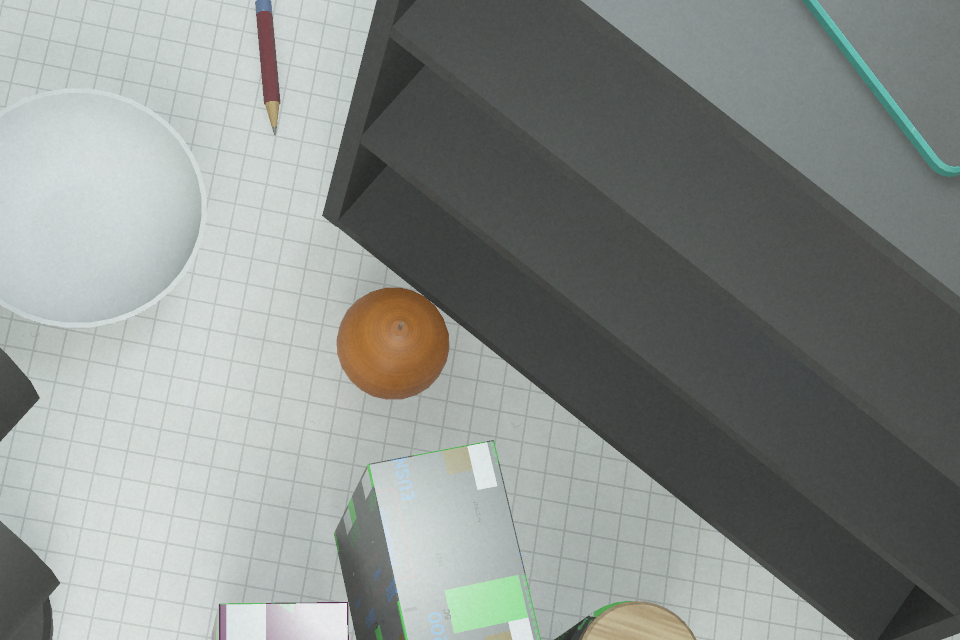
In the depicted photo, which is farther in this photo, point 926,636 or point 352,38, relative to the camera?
point 352,38

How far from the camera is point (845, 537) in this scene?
122.3 centimetres

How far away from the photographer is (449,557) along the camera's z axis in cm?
99.6

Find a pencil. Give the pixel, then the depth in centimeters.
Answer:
(268, 60), 125.5 centimeters

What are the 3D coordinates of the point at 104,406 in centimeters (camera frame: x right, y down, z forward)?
(-22.7, 5.2, 118.2)

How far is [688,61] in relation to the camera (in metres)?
0.83

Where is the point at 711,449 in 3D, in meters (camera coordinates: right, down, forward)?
(0.145, 0.081, 1.225)

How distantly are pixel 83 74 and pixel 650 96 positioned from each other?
0.43 metres

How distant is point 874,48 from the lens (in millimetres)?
836

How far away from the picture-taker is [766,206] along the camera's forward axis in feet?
3.18

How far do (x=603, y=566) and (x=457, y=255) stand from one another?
0.704 feet

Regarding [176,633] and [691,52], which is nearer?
[691,52]

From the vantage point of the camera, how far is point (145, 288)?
118.9cm

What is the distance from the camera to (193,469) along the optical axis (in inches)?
46.45

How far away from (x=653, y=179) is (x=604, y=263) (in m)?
0.14

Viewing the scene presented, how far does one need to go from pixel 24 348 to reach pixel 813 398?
471 millimetres

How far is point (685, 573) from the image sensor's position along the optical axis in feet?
3.97

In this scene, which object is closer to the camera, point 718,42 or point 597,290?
point 718,42
